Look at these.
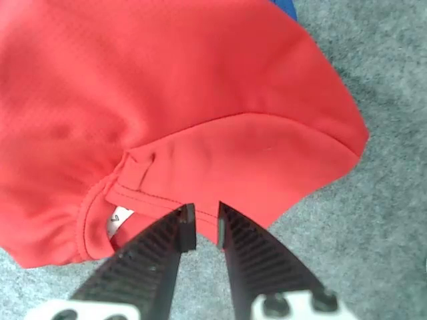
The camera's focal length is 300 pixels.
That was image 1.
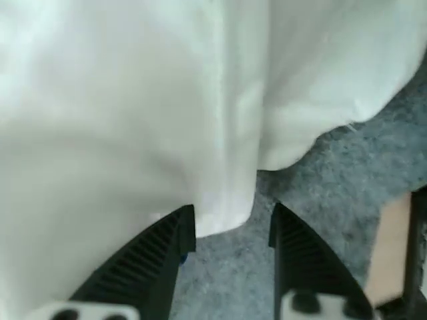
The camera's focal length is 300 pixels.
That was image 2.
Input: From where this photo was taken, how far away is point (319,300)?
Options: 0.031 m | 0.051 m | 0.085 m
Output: 0.085 m
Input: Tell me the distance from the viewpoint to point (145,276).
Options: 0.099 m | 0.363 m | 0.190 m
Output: 0.099 m
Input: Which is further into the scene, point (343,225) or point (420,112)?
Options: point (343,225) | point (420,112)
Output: point (343,225)
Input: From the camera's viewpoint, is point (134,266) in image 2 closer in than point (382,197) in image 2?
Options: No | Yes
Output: Yes
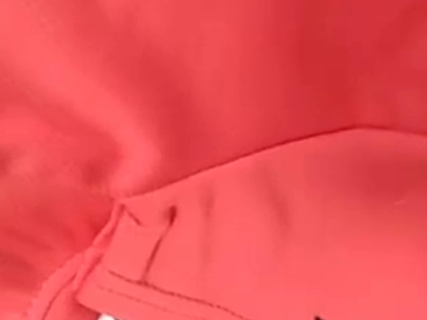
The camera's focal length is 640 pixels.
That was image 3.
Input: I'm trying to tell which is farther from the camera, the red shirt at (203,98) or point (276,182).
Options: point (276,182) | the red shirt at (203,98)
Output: point (276,182)
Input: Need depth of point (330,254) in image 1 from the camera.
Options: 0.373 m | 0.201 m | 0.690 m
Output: 0.201 m
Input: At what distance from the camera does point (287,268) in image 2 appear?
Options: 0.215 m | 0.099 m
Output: 0.099 m
